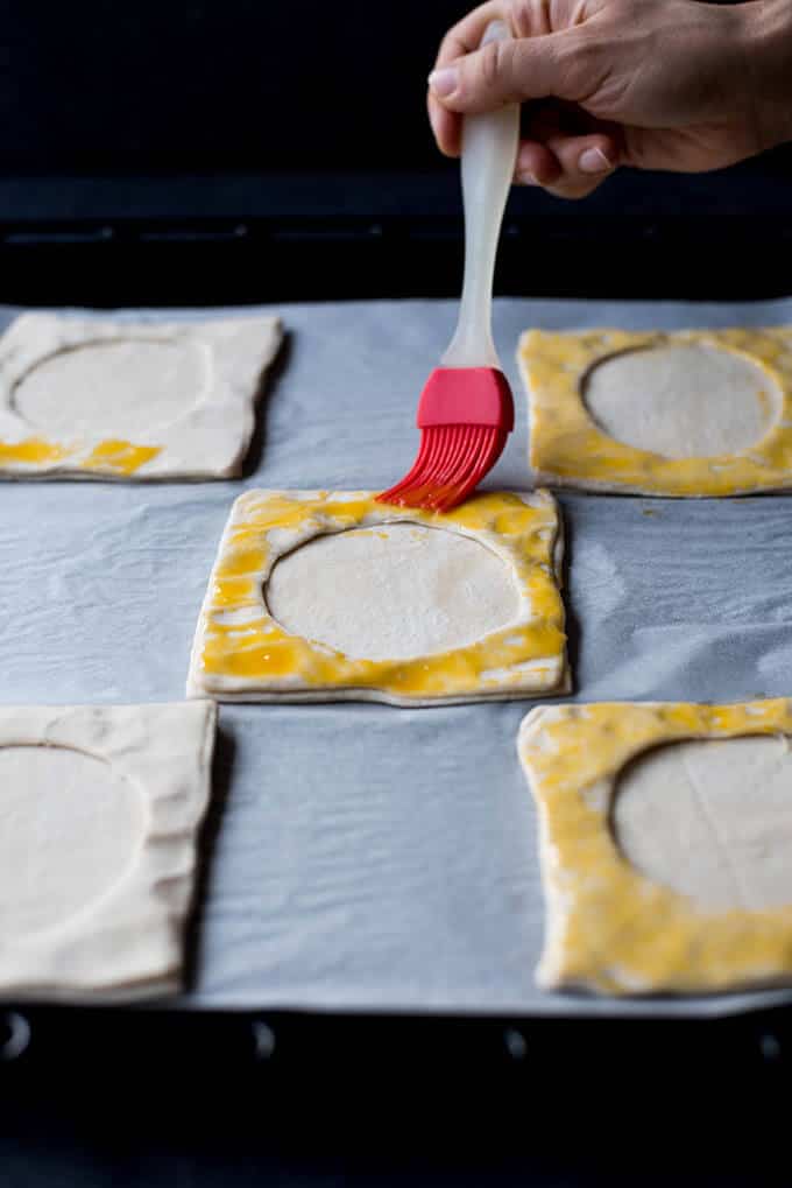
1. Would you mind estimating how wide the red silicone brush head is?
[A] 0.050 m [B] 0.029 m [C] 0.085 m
[B] 0.029 m
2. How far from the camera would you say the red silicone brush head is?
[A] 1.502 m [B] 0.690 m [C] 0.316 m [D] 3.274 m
[B] 0.690 m
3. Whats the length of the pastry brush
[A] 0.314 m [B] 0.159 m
[B] 0.159 m
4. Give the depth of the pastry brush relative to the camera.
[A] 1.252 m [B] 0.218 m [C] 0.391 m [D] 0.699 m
[D] 0.699 m
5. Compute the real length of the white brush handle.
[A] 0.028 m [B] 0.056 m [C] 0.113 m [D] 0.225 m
[C] 0.113 m
